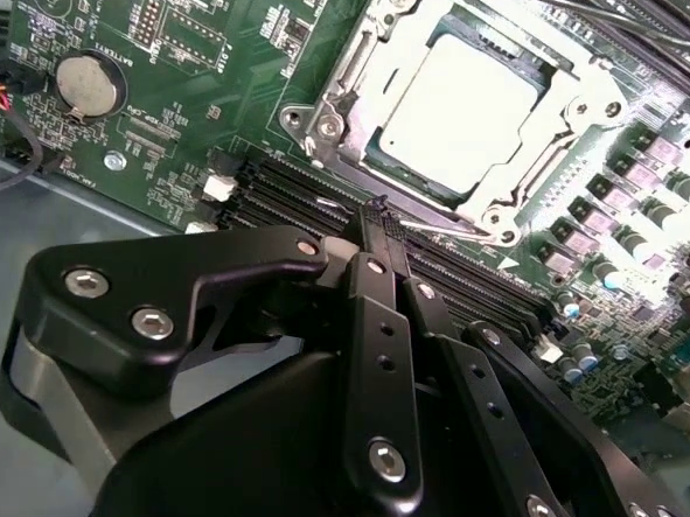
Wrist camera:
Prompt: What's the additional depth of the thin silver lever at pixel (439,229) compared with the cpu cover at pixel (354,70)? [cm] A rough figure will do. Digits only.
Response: 3

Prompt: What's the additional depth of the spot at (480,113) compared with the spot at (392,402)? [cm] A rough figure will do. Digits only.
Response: 8

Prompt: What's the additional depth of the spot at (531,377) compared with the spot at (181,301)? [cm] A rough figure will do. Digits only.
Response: 3

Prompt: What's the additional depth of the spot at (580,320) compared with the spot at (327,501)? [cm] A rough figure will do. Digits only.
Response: 14

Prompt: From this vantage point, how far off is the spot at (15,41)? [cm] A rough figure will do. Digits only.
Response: 15

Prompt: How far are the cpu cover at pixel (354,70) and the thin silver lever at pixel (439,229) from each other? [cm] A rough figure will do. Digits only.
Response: 7

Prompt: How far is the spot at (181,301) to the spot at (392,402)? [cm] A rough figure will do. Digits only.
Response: 4

